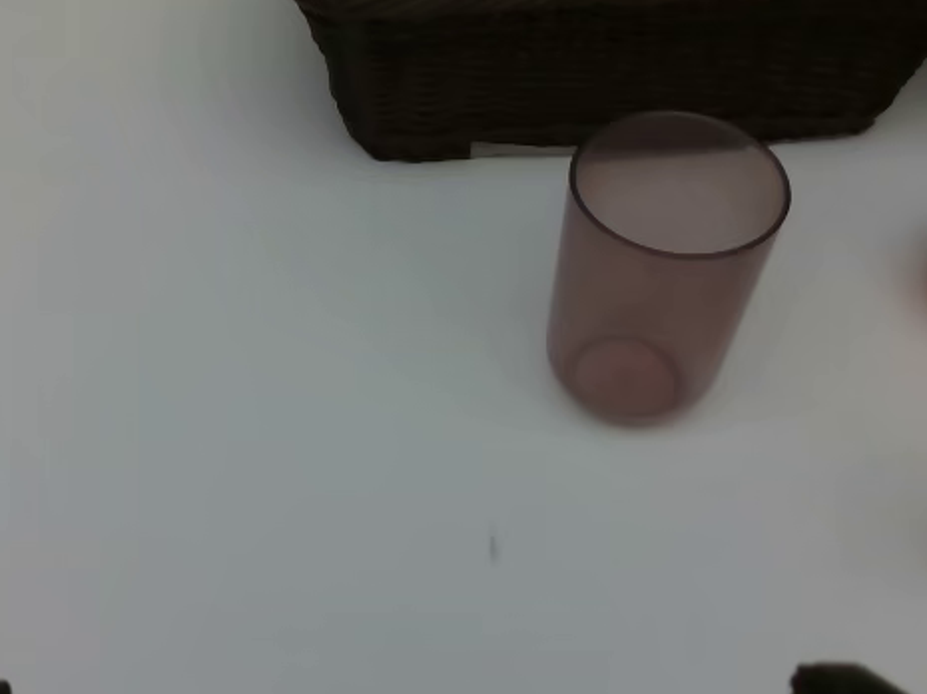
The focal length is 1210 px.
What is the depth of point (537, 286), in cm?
49.9
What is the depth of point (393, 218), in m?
0.526
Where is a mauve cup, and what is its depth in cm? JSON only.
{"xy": [666, 268], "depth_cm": 37.5}
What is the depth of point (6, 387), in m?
0.468
